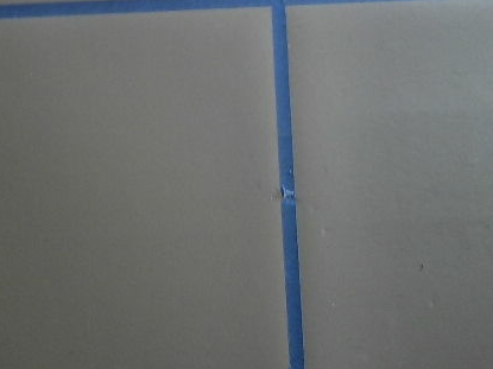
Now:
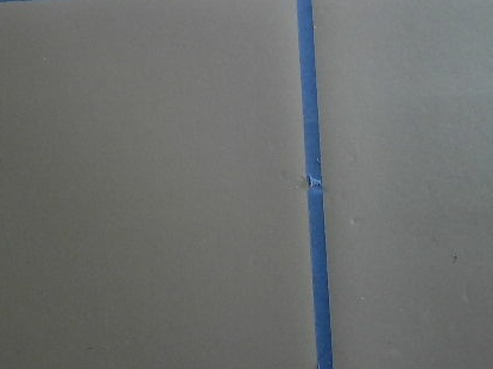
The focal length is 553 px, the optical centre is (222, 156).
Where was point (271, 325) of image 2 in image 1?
[246, 330]
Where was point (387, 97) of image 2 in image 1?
[358, 113]
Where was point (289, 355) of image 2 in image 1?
[262, 358]
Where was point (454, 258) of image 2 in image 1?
[421, 266]
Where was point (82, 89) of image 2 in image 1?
[67, 103]
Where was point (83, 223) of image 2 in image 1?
[67, 231]
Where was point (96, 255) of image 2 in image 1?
[79, 262]
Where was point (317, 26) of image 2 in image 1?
[291, 44]
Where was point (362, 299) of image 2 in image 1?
[333, 305]
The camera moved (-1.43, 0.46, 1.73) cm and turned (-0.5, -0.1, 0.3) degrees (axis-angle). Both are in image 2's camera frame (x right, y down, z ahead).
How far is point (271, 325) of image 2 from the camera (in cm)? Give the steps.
In image 1: (246, 330)
Lens distortion: small
Corrected for the turn = (246, 330) rotated by (0.5, 0.1, -0.3) degrees = (248, 325)
Disparity in x = 248 - 271 = -23 px
Pixels from centre = 248 - 222 = 26 px
Depth = (focal length * move right - pixels from centre * move ahead) / disparity = (553 * (-1.43) - 26 * 1.73) / (-23) = (-790.79 - 44.98) / (-23) = -835.77 / (-23) = 36.3 cm
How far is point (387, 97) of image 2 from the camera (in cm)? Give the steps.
In image 1: (358, 113)
Lens distortion: small
Corrected for the turn = (358, 113) rotated by (0.5, 0.1, -0.3) degrees = (359, 107)
Disparity in x = 359 - 387 = -28 px
Pixels from centre = 359 - 222 = 137 px
Depth = (focal length * move right - pixels from centre * move ahead) / disparity = (553 * (-1.43) - 137 * 1.73) / (-28) = (-790.79 - 237.01) / (-28) = -1027.8 / (-28) = 36.7 cm
